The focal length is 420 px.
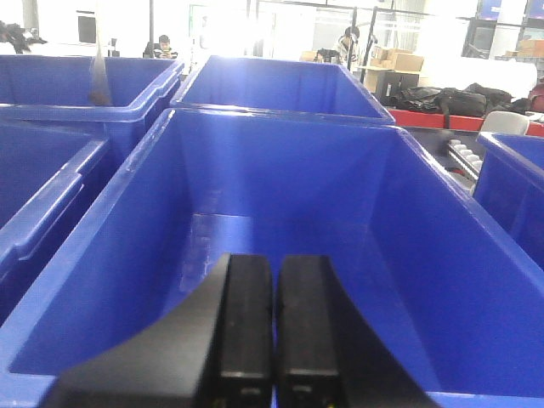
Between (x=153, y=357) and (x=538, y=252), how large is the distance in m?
0.54

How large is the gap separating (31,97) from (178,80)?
31.4cm

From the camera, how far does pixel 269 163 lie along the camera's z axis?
0.63m

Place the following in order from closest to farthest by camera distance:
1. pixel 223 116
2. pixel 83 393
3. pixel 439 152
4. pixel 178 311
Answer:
pixel 83 393 < pixel 178 311 < pixel 223 116 < pixel 439 152

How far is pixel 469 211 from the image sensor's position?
400mm

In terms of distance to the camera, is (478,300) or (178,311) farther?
(478,300)

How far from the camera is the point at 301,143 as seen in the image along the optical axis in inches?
24.38

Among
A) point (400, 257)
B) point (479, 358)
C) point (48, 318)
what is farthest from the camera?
point (400, 257)

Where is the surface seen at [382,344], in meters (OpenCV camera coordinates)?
(0.022, 0.030, 0.079)

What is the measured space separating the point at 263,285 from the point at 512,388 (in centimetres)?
31.0

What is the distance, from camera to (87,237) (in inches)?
12.14

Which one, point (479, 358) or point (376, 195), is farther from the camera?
point (376, 195)

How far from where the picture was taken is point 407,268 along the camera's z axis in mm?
517

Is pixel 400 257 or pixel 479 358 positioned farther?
pixel 400 257

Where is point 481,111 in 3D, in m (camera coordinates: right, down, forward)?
(1.291, -0.432, 2.487)

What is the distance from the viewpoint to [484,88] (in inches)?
104.87

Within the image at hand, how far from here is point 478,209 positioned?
0.40m

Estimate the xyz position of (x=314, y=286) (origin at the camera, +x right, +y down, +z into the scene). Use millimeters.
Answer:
(12, 24, 98)

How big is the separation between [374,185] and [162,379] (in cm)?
60.9

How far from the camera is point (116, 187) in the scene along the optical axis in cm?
37.8

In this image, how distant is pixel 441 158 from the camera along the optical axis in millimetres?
1105

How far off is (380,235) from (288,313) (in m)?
0.56

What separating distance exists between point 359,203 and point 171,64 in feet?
1.46
